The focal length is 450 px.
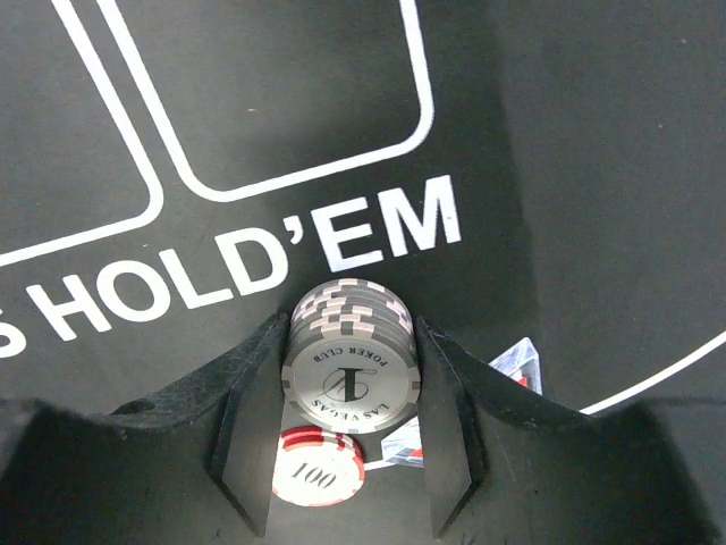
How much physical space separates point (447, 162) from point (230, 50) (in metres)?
0.064

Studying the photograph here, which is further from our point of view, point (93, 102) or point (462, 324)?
point (462, 324)

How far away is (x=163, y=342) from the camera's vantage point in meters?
0.151

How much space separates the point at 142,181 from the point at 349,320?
70 mm

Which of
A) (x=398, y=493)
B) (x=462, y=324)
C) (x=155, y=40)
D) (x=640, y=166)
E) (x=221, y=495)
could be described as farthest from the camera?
(x=398, y=493)

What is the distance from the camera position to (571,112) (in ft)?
0.396

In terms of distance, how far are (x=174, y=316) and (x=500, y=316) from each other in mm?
109

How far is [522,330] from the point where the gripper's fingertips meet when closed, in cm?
6.0

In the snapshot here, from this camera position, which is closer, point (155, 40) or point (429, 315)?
point (155, 40)

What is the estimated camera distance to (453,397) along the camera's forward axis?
8.5 centimetres

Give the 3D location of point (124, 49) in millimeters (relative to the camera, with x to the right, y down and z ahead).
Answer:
(-58, -55, 109)

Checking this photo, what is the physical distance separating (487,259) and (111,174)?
4.46 inches

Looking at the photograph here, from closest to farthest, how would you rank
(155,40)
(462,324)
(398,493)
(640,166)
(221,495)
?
(221,495) → (155,40) → (640,166) → (462,324) → (398,493)

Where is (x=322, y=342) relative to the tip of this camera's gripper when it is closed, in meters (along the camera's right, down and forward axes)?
(-0.007, 0.000, -0.030)

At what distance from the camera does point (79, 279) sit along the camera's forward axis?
0.138 metres

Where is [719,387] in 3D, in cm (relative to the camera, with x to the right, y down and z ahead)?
(14.1, 4.6, 17.3)

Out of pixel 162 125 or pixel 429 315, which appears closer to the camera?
pixel 162 125

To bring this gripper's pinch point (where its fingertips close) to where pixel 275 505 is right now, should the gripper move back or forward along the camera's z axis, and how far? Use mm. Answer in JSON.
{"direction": "forward", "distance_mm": 47}

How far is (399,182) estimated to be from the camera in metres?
0.128

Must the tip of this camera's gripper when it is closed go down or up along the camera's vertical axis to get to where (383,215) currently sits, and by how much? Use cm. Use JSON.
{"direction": "up", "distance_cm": 3.5}

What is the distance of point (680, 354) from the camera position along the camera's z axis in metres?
0.164

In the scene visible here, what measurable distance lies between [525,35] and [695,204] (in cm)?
7.7

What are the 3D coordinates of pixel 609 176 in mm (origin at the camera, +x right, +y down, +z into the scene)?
(73, -28, 130)

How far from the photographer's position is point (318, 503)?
0.186 metres

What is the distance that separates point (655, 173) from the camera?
0.427 feet

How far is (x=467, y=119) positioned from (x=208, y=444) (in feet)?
0.330

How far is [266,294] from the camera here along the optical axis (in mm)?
144
